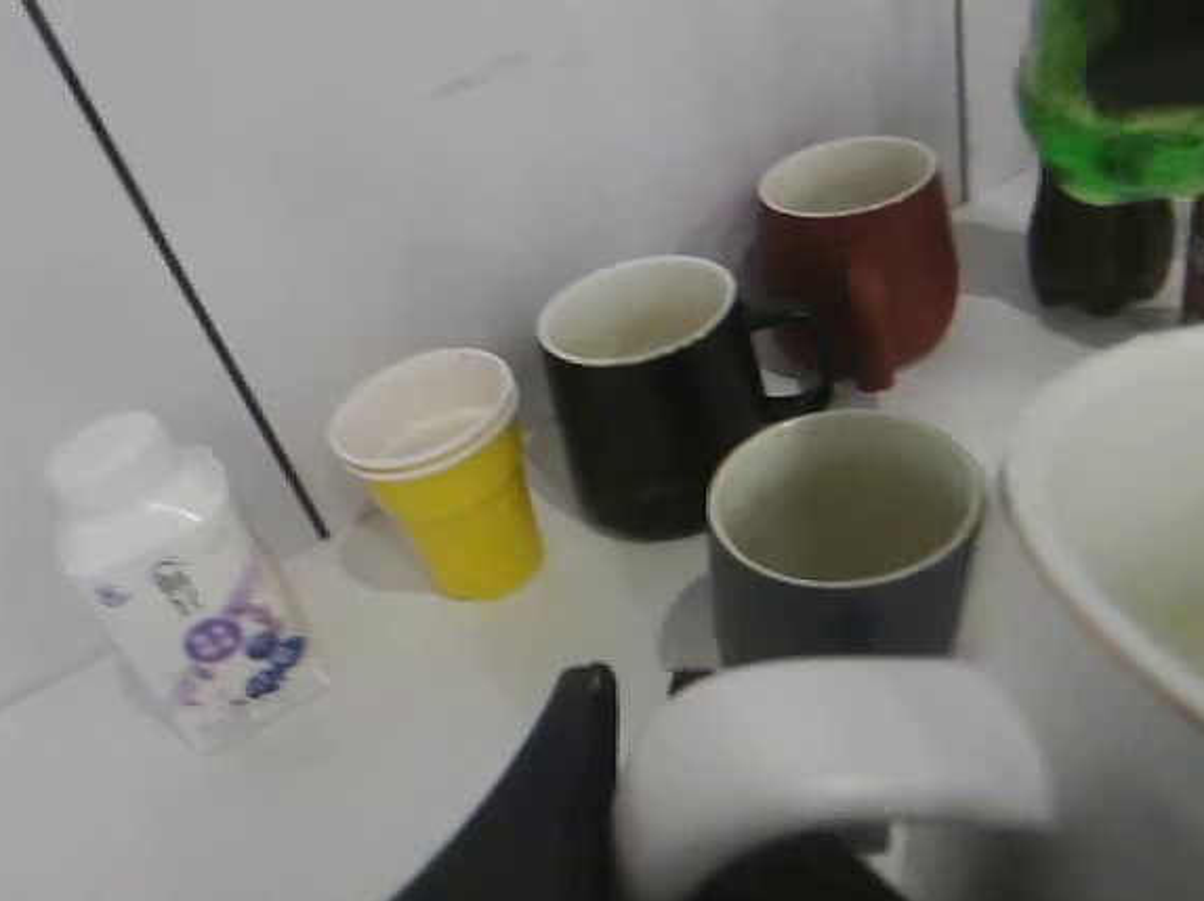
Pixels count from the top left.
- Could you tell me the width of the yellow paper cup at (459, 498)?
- 58 mm or so.
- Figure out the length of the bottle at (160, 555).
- Around 125 mm, longest side.
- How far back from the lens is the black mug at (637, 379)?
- 384 mm from the camera.
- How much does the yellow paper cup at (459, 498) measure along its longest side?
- close to 101 mm
